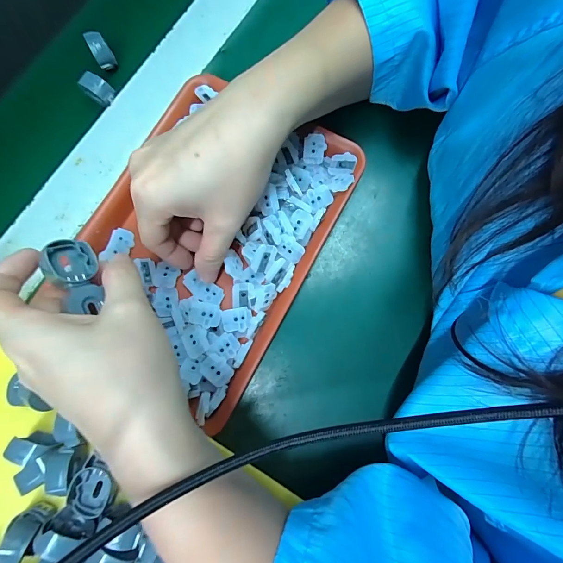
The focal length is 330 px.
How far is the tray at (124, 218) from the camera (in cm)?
25.0
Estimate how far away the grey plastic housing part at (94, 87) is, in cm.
28.1
